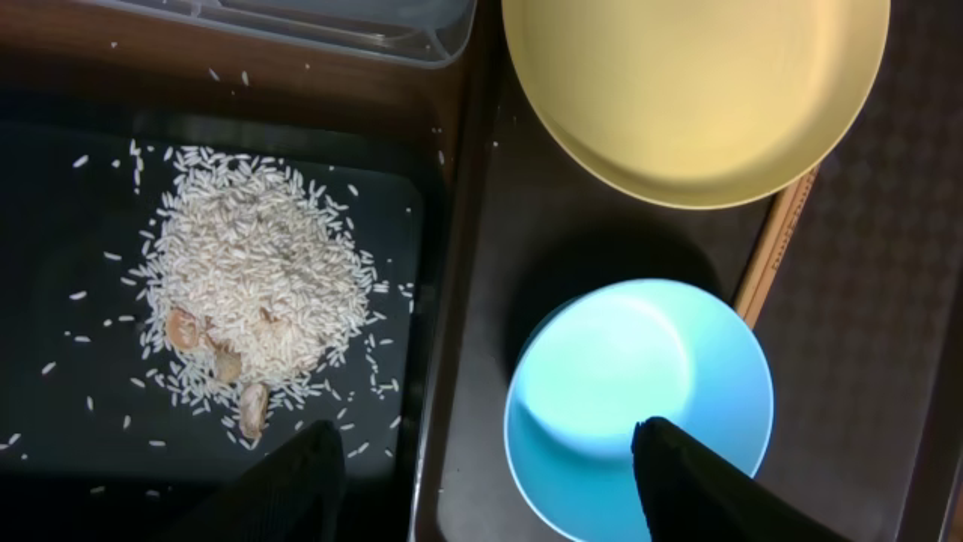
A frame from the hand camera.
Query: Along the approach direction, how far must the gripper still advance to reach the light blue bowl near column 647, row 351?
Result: 13.6 centimeters
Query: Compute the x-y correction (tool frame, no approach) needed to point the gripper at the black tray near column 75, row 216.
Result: 17.9 centimeters to the left; 0.1 centimeters up
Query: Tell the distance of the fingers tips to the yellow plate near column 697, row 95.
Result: 21.7 centimeters
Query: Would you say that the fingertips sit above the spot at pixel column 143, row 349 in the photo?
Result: no
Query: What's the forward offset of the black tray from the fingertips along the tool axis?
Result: 13.0 centimeters
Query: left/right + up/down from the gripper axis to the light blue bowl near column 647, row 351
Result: 8.4 centimeters to the right; 7.5 centimeters down
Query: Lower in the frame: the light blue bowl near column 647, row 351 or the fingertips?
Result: the fingertips
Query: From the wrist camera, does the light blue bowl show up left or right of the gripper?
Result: right
